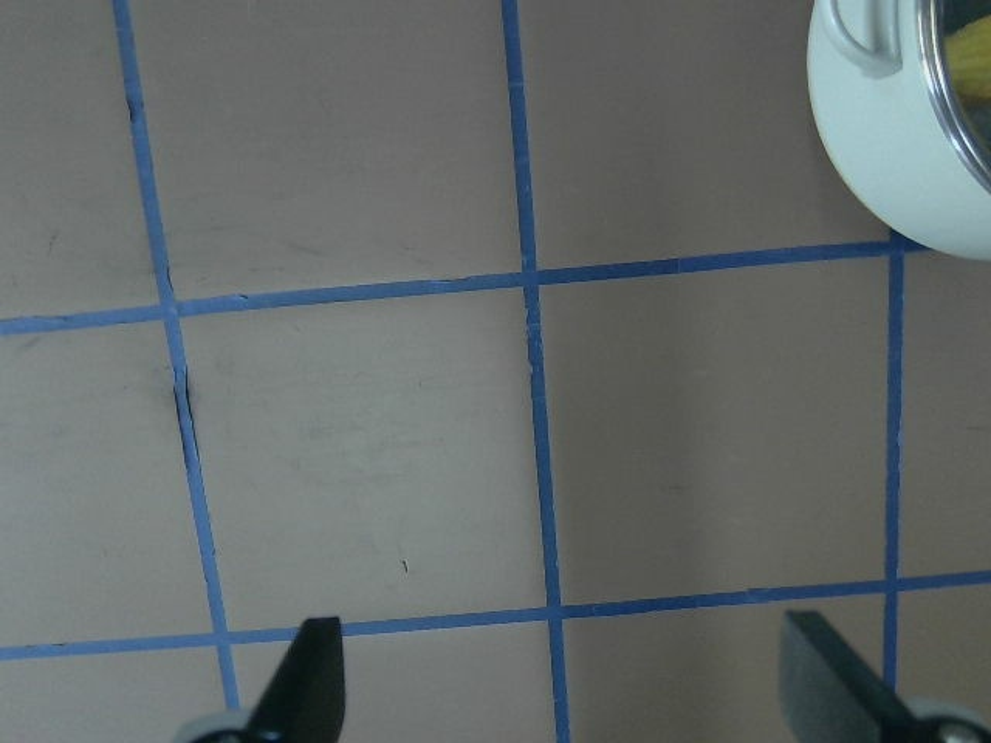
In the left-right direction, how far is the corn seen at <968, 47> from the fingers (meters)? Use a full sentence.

Relative to the jaws, the side-to-side position of the corn seen at <968, 47> is 0.233m to the right.

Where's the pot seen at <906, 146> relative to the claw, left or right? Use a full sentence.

To center on the pot seen at <906, 146>, the arm must translate right.

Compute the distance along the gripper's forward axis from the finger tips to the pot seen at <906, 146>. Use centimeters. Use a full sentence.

Moving straight along its axis, the tool tip reaches the level of the pot seen at <906, 146> after 21.3cm.

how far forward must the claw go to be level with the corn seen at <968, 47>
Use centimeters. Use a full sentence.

In the gripper's forward direction, the gap from the tips to the corn seen at <968, 47> measures 23.4cm.

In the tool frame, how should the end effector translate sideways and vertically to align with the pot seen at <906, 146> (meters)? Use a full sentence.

The in-plane displacement from the gripper axis to the pot seen at <906, 146> amounts to 0.191m to the right and 0.150m up.

